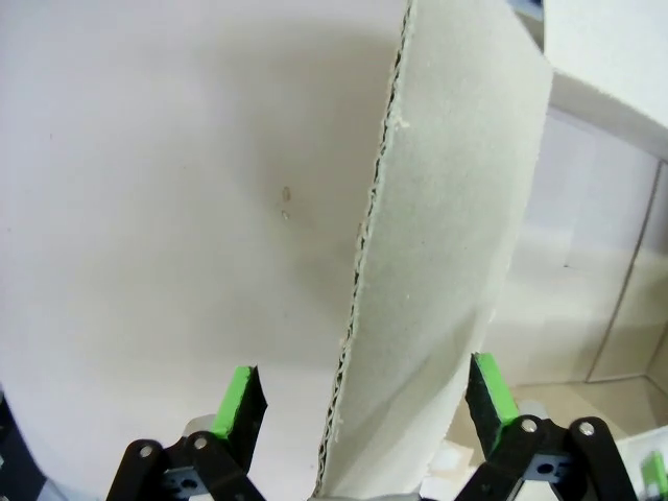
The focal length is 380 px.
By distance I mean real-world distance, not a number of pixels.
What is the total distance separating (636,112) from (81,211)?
1.251ft

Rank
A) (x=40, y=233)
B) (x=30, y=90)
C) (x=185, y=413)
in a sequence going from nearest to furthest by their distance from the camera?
(x=30, y=90) → (x=40, y=233) → (x=185, y=413)

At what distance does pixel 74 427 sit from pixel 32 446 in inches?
4.77

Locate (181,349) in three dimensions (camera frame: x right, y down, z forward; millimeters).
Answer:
(-126, 76, 289)

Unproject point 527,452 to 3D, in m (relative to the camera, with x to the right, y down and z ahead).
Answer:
(0.049, 0.050, 0.078)

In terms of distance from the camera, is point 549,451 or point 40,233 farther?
point 40,233

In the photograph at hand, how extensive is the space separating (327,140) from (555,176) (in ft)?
0.590

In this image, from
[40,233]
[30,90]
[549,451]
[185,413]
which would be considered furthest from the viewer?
[185,413]

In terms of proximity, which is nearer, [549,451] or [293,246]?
[549,451]

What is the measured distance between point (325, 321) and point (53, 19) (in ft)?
1.078

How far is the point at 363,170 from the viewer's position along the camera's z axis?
25.1cm

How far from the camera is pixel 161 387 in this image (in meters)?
0.302

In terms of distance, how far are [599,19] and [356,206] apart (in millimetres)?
200

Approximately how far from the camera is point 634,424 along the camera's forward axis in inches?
10.26

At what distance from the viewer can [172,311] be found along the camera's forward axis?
27.7 cm

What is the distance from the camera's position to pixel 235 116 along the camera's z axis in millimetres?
233

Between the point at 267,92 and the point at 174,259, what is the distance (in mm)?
136

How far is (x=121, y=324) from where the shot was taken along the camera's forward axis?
278 millimetres

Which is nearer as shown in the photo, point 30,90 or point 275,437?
point 30,90

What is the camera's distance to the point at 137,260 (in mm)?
261

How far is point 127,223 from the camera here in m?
0.251

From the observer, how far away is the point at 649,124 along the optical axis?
6.58 inches

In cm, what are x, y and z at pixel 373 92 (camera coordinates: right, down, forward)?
(2.6, -10.8, 23.4)
